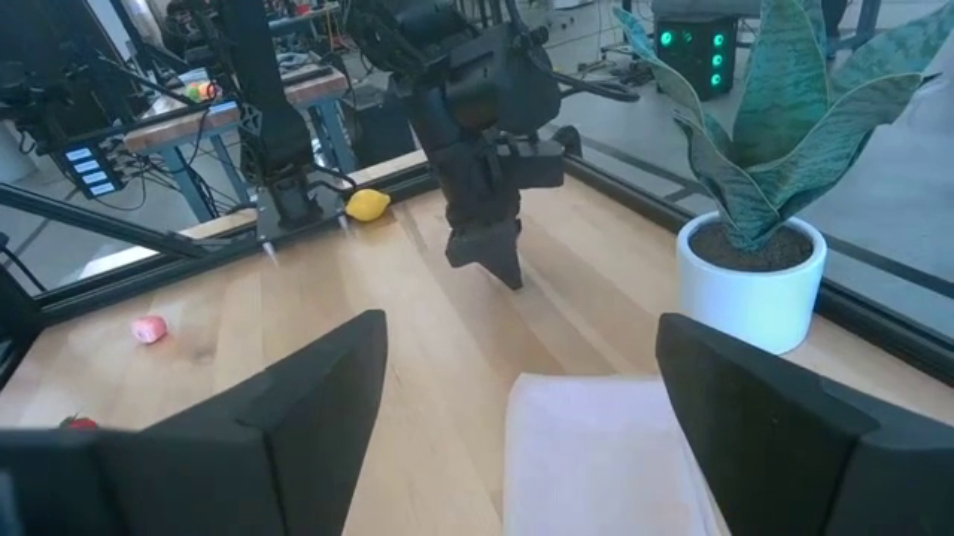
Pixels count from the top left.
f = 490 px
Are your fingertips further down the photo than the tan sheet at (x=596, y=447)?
No.

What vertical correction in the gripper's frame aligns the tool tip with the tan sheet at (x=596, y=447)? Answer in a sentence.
The TCP, moving up or down in the gripper frame to center on the tan sheet at (x=596, y=447), needs to go 15.6 cm down.

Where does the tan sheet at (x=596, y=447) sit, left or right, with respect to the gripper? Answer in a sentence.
For alignment with the tan sheet at (x=596, y=447), the direction of travel is right.

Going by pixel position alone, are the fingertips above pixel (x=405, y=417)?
Yes.

